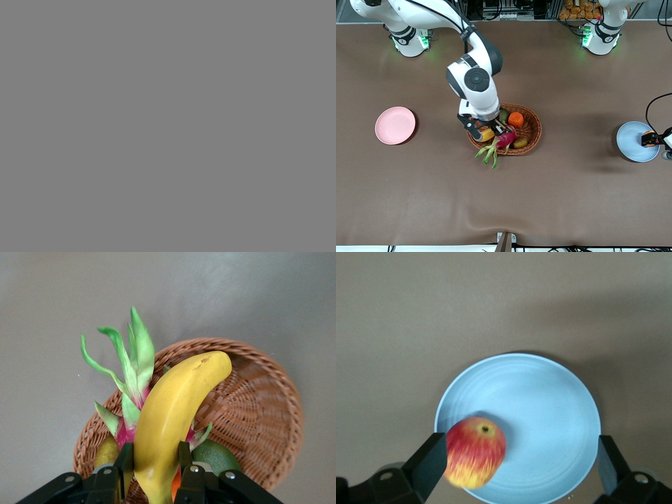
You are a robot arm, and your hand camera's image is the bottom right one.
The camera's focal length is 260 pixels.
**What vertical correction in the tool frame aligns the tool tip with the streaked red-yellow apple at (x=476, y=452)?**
down: 0.045 m

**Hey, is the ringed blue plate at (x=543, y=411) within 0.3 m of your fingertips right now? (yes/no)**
yes

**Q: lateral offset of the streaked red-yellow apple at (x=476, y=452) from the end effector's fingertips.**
left: 0.052 m

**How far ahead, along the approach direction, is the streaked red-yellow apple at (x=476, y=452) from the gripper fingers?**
about 0.087 m

